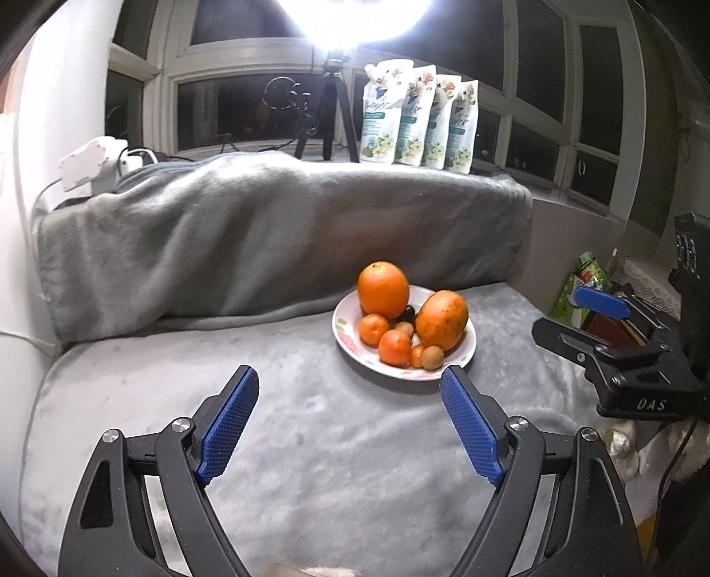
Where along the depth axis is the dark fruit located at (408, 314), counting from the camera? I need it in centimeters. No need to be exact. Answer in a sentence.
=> Measured from the camera, the dark fruit located at (408, 314) is 36 centimeters away.
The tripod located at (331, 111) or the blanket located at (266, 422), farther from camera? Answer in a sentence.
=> Depth comparison of the tripod located at (331, 111) and the blanket located at (266, 422): the farther is the tripod.
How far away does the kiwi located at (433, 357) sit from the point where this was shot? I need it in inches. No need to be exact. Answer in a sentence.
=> The kiwi located at (433, 357) is at a depth of 11 inches.
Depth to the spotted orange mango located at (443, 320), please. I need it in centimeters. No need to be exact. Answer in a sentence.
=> The camera is separated from the spotted orange mango located at (443, 320) by 28 centimeters.
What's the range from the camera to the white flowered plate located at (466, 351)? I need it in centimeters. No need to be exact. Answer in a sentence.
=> The white flowered plate located at (466, 351) sits 29 centimeters from the camera.
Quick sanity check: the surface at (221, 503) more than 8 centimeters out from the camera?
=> yes
